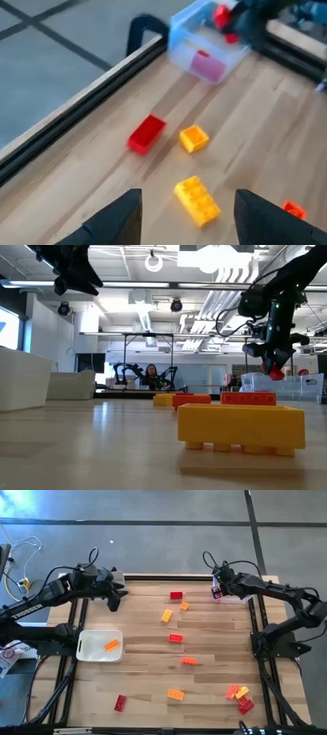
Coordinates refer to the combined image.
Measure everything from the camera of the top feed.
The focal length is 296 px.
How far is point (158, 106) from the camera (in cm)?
51.5
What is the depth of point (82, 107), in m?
0.461
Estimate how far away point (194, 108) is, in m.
0.528
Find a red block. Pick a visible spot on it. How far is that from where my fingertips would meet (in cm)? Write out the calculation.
Where the fingertips would meet: at (193, 204), depth ≈ 11.0 cm
Red block: at (145, 135), depth ≈ 44.3 cm
Ahead = object depth - fingertip depth = 44.3 - 11.0 = 33.3 cm
Right of the fingertips ≈ -4.1 cm
Down from the fingertips ≈ -4.6 cm
Distance = √(ahead² + right² + down²) = √(33.3² + (-4.1)² + (-4.6)²) = 33.9 cm
